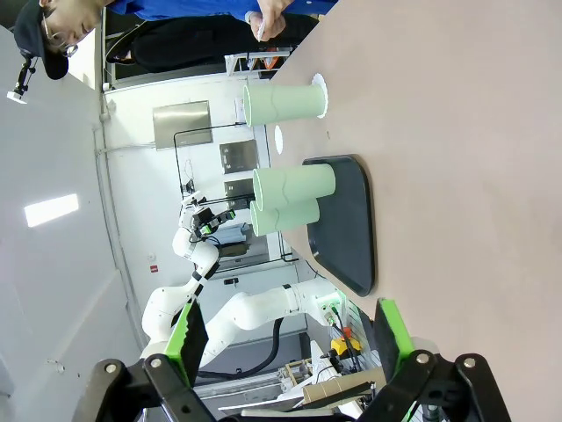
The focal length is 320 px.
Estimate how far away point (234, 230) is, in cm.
436.6
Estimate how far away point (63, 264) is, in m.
2.448
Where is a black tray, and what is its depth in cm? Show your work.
Position in the image: (340, 237)
Opposite edges: (334, 157), (345, 284)
Size in pixels = √((345 − 334)² + (284 − 157)²) = 127 px
Real size ≈ 26.6 cm
Distance from the camera = focal length × real size ÷ size in pixels = 320 × 26.6 ÷ 127 = 67.0 cm
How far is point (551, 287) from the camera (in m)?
0.206
